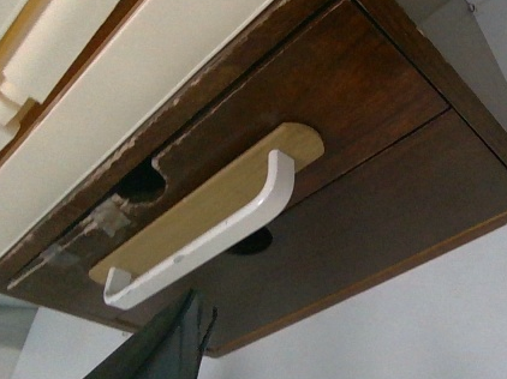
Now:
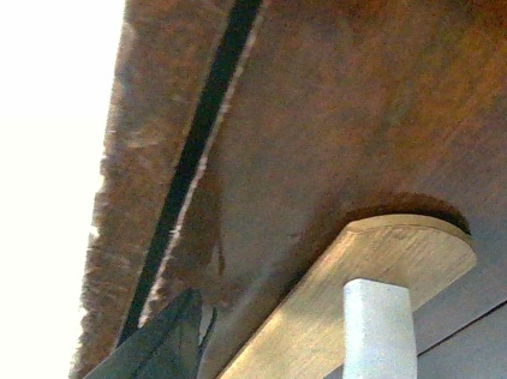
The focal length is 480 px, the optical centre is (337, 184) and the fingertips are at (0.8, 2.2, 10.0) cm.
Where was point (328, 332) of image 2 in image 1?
[249, 179]
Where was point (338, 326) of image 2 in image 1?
[255, 176]
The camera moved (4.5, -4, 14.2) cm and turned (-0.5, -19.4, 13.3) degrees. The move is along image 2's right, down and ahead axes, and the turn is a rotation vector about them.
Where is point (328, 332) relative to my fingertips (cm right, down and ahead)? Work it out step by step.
Match in image 1: (249, 179)
Lens distortion: small
Corrected for the turn = (249, 179) rotated by (0.5, 19.4, -13.3) degrees = (412, 176)
Disparity in y = 176 - 332 = -156 px
Pixels from centre = 176 - 184 = -8 px
Depth = (focal length * move down - pixels from centre * move ahead) / disparity = (480 * (-4) - (-8) * 14.2) / (-156) = (-1920 - (-113.6)) / (-156) = -1806.4 / (-156) = 11.6 cm
Right of the camera = (x - centre x) * depth / focal length = (328 - 337) * 11.6 / 480 = -0.2 cm
Down from the camera = (y - centre y) * depth / focal length = (332 - 184) * 11.6 / 480 = 3.6 cm
Offset = (right, down, depth) - fingertips = (-0.2, 3.6, 11.6) - (0.8, 2.2, 10.0) = (-1.0, 1.4, 1.6) cm
Would closing now pinch that exact spot? no
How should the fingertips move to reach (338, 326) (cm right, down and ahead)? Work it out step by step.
Match in image 1: (255, 176)
Lens distortion: small
Corrected for the turn = (255, 176) rotated by (0.5, 19.4, -13.3) degrees = (417, 172)
Disparity in y = 172 - 326 = -154 px
Pixels from centre = 172 - 184 = -12 px
Depth = (focal length * move down - pixels from centre * move ahead) / disparity = (480 * (-4) - (-12) * 14.2) / (-154) = (-1920 - (-170.4)) / (-154) = -1749.6 / (-154) = 11.4 cm
Right of the camera = (x - centre x) * depth / focal length = (338 - 337) * 11.4 / 480 = 0.0 cm
Down from the camera = (y - centre y) * depth / focal length = (326 - 184) * 11.4 / 480 = 3.4 cm
Offset = (right, down, depth) - fingertips = (0.0, 3.4, 11.4) - (0.8, 2.2, 10.0) = (-0.8, 1.2, 1.4) cm
Would closing now pinch that exact spot? maybe
